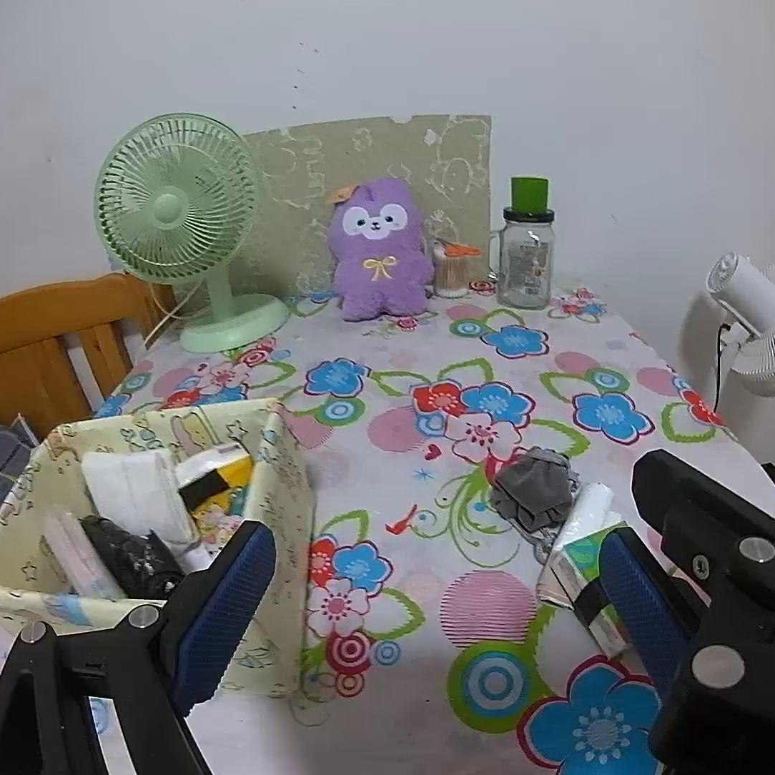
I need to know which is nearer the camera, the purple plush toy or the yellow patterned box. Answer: yellow patterned box
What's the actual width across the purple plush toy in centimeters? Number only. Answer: 12.5
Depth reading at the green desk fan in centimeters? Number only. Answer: 38.5
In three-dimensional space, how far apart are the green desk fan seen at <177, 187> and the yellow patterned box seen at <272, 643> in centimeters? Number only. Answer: 46.3
